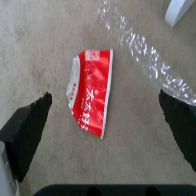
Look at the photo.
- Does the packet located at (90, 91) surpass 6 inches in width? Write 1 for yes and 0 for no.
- 0
